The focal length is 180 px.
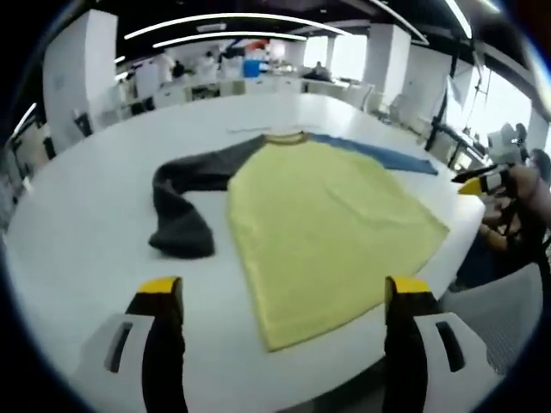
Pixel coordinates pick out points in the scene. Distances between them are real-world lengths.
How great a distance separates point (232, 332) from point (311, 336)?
0.251 feet

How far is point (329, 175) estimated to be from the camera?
33.9cm

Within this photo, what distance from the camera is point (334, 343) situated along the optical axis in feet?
0.448

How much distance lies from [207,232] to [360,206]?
0.774ft

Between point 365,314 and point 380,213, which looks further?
point 380,213

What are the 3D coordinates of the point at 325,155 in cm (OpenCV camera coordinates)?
(10.0, -10.8, 39.8)

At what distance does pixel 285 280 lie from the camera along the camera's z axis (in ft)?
0.618

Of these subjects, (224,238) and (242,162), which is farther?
(242,162)

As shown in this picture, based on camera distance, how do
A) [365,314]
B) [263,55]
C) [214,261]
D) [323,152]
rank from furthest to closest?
1. [263,55]
2. [323,152]
3. [214,261]
4. [365,314]

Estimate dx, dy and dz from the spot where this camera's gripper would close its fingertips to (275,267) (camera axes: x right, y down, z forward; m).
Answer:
(-0.004, 0.023, 0.076)

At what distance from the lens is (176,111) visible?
68.5cm

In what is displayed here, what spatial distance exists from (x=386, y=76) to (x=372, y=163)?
412.7 cm

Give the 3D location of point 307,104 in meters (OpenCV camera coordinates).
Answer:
(0.127, -0.480, 0.799)

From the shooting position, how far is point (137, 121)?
63.4 centimetres

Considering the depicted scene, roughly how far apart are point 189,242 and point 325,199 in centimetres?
20.9

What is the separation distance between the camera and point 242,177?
317 mm

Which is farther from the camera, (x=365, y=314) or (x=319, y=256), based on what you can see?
(x=319, y=256)

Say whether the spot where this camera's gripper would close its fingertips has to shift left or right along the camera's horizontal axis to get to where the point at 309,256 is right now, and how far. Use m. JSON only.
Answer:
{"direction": "right", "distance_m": 0.036}

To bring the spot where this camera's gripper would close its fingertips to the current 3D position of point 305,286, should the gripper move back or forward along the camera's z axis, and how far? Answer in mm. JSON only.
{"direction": "forward", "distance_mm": 59}

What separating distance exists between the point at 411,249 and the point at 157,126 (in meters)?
0.836

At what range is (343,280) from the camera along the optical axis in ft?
0.624

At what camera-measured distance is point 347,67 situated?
3898mm

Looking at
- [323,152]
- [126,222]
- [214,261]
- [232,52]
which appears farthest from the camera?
[232,52]

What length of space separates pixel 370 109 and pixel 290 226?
3690 millimetres

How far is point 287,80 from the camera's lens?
2035 millimetres

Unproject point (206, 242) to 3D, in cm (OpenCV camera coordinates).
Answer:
(-9.2, 4.7, 20.5)

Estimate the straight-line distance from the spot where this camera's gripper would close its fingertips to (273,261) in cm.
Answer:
8.2
